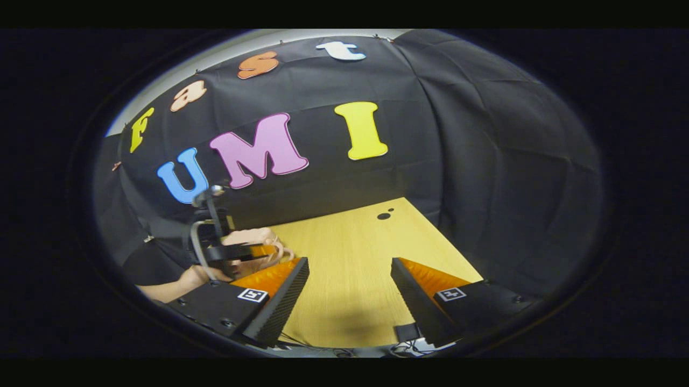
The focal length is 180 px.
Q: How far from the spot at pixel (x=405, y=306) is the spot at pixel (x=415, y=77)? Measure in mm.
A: 968mm
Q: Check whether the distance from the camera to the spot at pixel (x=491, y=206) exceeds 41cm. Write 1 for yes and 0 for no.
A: 1
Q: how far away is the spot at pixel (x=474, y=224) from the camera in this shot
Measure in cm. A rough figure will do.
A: 72cm
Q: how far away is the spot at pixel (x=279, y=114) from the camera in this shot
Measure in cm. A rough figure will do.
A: 55cm
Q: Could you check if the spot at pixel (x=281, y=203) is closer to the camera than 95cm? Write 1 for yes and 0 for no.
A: 1
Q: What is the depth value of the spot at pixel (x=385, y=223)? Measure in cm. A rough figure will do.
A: 67cm
